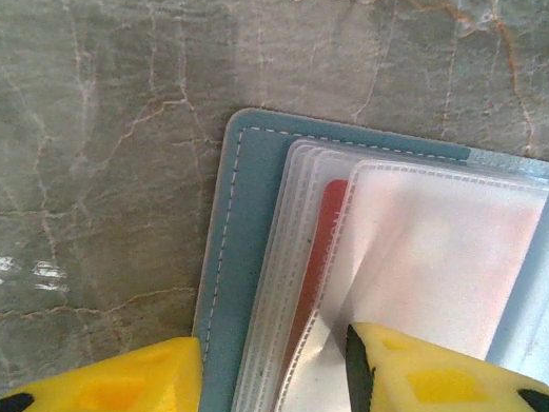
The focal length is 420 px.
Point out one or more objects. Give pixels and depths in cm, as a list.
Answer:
- red credit card [328, 228]: 8.6 cm
- card holder [241, 254]: 9.7 cm

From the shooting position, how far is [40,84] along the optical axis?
75 millimetres

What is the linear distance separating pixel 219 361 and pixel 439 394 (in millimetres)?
54

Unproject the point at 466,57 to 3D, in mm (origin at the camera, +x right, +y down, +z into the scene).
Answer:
(45, -35, 95)

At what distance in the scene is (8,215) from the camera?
8.2cm

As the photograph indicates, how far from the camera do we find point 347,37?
8.7cm

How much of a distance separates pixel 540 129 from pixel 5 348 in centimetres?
13.9

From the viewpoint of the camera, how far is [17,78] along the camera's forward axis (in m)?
0.074

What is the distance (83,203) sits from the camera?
8.4 centimetres

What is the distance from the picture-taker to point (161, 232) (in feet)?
0.298

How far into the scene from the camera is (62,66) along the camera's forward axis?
0.075m

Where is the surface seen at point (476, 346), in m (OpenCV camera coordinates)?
(0.055, 0.038, 0.113)

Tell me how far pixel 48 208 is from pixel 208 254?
35 millimetres

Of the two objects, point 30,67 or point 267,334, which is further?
point 267,334

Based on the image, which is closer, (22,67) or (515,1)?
(22,67)

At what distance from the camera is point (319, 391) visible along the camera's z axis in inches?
4.00

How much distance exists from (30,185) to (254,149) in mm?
46
